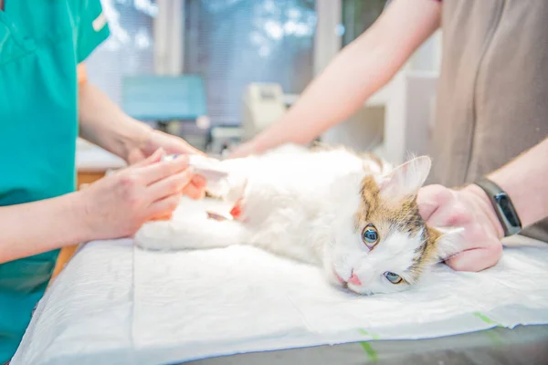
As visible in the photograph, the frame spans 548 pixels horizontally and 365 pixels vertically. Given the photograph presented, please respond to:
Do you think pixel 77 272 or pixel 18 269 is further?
pixel 18 269

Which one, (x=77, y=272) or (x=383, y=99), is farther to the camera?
(x=383, y=99)

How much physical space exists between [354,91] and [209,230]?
439 mm

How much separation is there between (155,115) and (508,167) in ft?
5.34

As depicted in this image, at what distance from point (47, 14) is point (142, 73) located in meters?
1.65

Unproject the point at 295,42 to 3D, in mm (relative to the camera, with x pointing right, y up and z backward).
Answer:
(122, 797, -2455)

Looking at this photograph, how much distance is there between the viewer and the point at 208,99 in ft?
7.82

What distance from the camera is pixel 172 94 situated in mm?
2047

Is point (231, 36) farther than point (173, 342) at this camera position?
Yes

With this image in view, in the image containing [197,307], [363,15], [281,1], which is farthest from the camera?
[281,1]

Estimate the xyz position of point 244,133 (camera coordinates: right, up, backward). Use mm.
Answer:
(-142, 234, -2066)

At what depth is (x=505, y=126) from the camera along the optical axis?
74 centimetres

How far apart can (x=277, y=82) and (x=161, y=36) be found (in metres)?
0.67

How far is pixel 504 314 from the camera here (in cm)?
41

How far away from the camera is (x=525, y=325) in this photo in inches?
15.7

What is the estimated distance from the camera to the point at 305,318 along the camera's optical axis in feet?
1.26

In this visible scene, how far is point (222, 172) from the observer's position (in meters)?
0.73

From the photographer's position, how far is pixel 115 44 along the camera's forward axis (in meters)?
2.07

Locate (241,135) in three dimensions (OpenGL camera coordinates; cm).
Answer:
(-16, 23, -211)

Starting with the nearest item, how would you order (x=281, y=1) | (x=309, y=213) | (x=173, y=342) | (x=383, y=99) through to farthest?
(x=173, y=342) → (x=309, y=213) → (x=383, y=99) → (x=281, y=1)

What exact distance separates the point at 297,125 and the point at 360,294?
46cm

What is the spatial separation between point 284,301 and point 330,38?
7.33 feet

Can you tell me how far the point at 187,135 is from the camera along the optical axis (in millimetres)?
2148
